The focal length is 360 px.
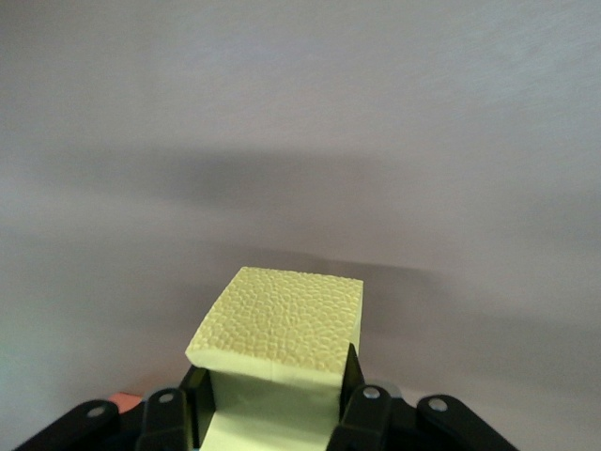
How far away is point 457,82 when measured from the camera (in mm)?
180

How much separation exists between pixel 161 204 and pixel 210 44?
10.6cm

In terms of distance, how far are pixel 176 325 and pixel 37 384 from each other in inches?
7.28

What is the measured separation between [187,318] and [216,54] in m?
0.180

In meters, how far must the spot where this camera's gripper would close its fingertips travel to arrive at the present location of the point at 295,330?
0.038

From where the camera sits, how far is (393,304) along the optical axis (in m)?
0.224

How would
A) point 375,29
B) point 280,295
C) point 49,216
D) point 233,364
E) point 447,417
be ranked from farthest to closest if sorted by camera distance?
point 49,216 → point 375,29 → point 280,295 → point 233,364 → point 447,417

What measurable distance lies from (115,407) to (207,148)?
0.155 metres

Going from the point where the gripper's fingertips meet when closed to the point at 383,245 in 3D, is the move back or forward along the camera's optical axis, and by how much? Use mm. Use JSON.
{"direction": "forward", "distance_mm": 51}

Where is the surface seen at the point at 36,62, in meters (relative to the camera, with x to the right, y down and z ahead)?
(-0.176, -0.109, 0.238)

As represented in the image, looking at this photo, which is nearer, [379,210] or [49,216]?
[379,210]

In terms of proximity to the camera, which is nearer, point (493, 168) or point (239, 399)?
point (239, 399)

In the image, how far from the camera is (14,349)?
33.3 cm

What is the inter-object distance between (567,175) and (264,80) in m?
0.166

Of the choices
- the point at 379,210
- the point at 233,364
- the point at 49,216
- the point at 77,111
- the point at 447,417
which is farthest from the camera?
the point at 49,216

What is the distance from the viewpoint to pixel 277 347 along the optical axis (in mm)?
125

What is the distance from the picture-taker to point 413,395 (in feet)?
0.782

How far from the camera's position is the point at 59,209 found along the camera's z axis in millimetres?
270

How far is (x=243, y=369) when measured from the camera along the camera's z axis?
123mm

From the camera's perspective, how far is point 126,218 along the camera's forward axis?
0.256m

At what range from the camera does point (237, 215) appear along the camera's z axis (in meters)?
0.233

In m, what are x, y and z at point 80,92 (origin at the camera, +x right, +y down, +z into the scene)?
(-0.146, -0.088, 0.236)

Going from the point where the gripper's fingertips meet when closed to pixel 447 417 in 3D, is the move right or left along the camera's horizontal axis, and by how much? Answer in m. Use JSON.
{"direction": "right", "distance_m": 0.051}

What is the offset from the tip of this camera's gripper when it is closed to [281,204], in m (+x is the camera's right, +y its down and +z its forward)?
(-0.002, -0.074, 0.059)

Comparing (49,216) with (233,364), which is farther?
(49,216)

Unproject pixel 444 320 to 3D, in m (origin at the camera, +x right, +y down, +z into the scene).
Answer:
(0.086, 0.057, 0.218)

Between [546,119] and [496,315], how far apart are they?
10.9 centimetres
